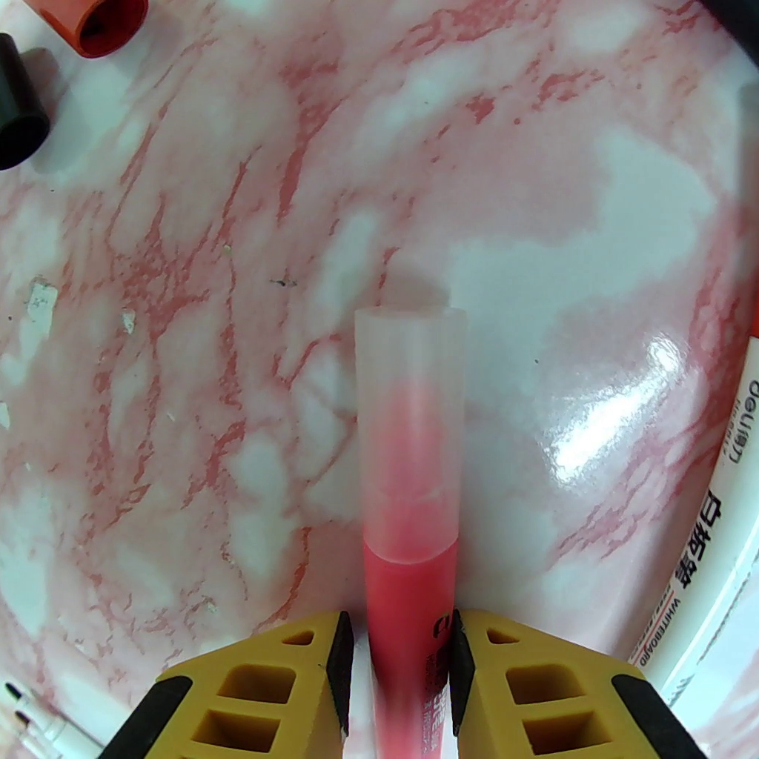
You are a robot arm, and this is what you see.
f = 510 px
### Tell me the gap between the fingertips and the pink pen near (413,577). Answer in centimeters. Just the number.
2.5

